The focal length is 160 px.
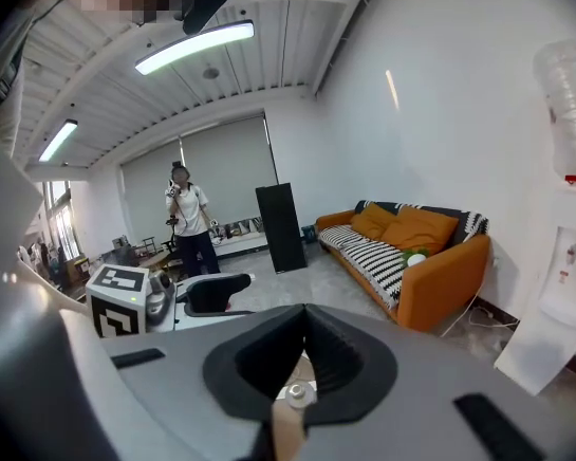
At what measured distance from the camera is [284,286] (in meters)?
1.757

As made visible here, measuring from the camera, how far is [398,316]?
2.060 ft

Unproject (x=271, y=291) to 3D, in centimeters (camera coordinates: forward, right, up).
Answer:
(171.8, -19.4, -67.4)

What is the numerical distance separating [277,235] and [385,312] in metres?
1.379

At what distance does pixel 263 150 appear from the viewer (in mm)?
2972

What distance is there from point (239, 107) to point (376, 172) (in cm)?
277.2

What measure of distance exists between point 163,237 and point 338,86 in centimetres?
441.2

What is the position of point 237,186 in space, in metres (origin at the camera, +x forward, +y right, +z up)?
(3.103, -1.027, 0.874)

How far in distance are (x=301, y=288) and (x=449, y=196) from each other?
5.105 ft

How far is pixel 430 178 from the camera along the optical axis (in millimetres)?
913

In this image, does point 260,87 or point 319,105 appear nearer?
point 260,87

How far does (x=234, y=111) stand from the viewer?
2.585 meters

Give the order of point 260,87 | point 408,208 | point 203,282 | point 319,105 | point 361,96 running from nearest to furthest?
point 203,282, point 408,208, point 361,96, point 260,87, point 319,105

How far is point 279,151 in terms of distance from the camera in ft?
9.297

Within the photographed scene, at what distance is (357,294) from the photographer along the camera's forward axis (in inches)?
50.27

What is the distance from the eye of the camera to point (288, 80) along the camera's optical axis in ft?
7.374

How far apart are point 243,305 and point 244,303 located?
0.017 m

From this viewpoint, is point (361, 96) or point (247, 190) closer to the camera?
point (361, 96)

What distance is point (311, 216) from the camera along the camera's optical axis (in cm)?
307.5

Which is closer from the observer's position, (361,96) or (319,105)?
(361,96)

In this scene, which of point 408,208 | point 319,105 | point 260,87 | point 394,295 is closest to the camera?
point 394,295

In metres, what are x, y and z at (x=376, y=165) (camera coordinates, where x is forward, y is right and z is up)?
(1.581, 1.008, 0.750)

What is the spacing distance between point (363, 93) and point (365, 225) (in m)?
1.547
